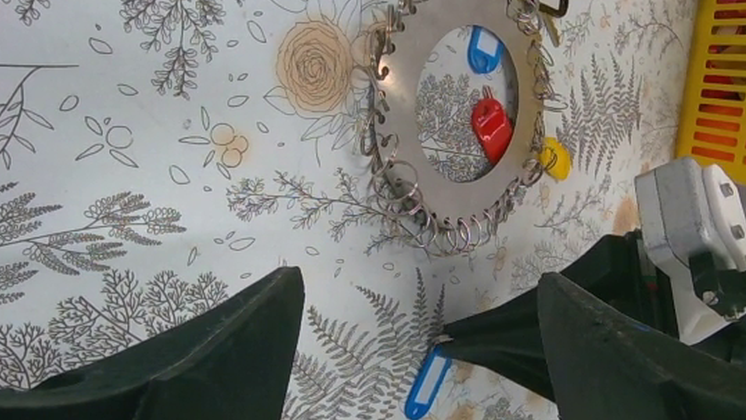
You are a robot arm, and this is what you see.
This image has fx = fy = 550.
Input: Sideways adjustment for the yellow key at pixel (555, 153)? Give it in centimetres. Digits only. Use signs: + is right.
Output: 9.1
Input: Side offset from my fingertips to the red key at pixel (491, 125)? Give it in centimetres. Digits only. Use signs: + is right.
Output: 4.1
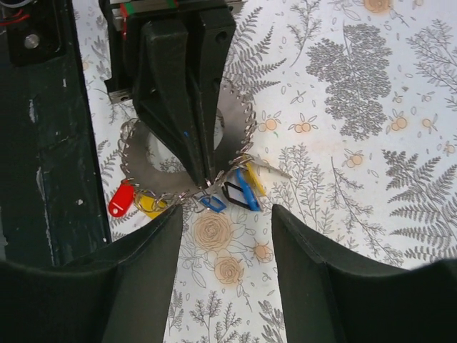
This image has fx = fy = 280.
Input: Sideways adjustment for the yellow key at pixel (253, 179)? Give it in centimetres. Digits only. Positive means right.
Output: 2.6
Input: Side offset from my fingertips to the red key at pixel (123, 199)? Give it in centimetres. Digits only. Positive means right.
Output: -11.2
